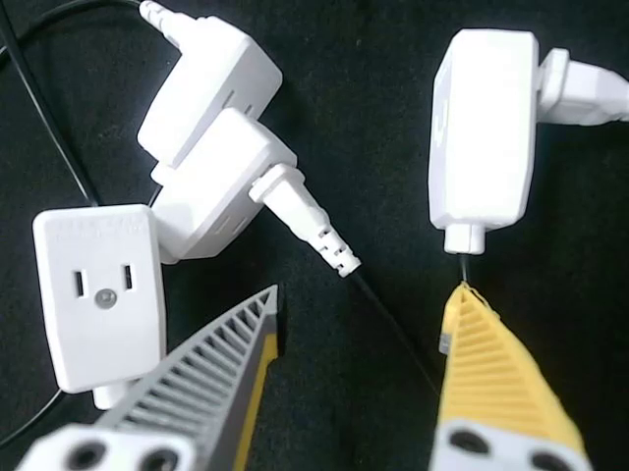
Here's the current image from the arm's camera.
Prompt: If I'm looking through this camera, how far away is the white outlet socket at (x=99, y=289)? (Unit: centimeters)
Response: 12

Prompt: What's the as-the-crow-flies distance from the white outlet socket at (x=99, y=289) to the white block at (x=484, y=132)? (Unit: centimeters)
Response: 11

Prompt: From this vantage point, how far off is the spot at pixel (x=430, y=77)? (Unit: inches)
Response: 6

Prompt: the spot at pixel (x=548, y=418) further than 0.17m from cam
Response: no

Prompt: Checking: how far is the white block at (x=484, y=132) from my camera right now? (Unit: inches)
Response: 4

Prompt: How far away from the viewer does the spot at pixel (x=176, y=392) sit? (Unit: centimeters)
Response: 8

